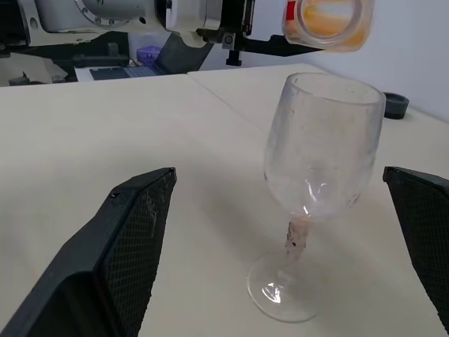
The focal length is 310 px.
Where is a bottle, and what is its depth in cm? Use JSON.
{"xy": [329, 9], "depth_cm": 20.3}
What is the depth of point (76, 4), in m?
0.245
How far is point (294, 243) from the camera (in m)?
0.244
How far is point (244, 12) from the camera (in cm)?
22.7
